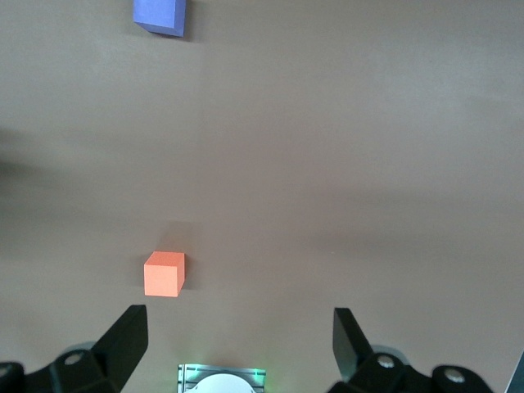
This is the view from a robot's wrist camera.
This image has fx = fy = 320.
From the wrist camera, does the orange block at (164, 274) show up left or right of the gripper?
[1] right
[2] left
[2] left

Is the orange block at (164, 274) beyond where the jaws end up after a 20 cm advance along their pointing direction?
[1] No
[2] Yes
[2] Yes

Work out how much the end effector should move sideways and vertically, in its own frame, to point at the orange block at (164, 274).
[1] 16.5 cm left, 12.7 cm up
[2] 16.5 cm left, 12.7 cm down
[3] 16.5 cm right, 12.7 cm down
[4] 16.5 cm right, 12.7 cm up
[2] 16.5 cm left, 12.7 cm down

